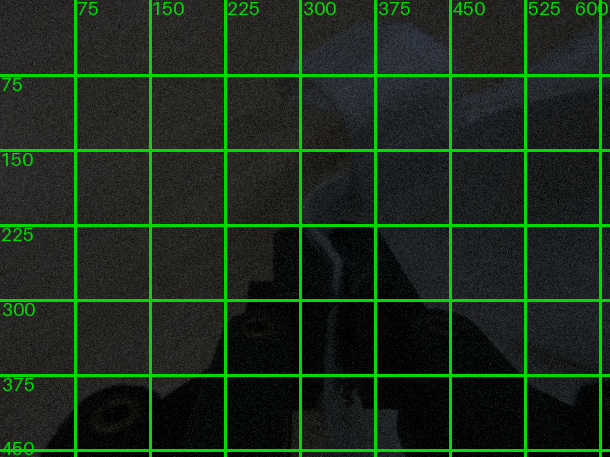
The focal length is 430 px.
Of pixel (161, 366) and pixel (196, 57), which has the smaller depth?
Pixel (161, 366)
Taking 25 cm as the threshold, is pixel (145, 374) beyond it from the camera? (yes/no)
No
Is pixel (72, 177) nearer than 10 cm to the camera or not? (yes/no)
No
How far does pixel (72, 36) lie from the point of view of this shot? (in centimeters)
About 23.2 cm
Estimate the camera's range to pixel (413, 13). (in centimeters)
About 30.6 cm
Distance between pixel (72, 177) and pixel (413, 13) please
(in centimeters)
About 25.3 cm
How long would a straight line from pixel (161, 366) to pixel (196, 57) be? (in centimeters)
About 17.2 cm
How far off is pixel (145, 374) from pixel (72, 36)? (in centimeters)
About 19.5 cm
